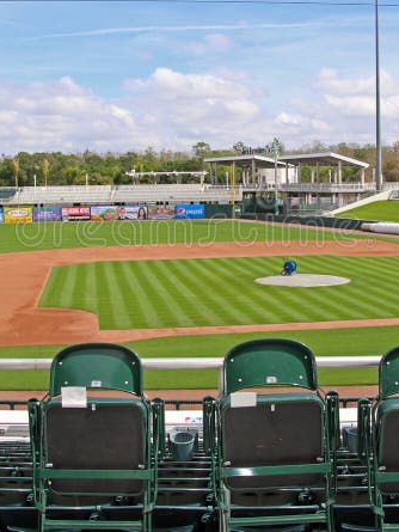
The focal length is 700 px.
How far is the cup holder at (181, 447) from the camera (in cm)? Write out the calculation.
Opposite edges: (182, 430), (182, 461)
Physical span ≈ 22.2 cm
Apparent span = 461 − 430 = 31 px
Distance = focal length × physical span ÷ apparent span = 700 × 22.2 ÷ 31 = 501.3 cm
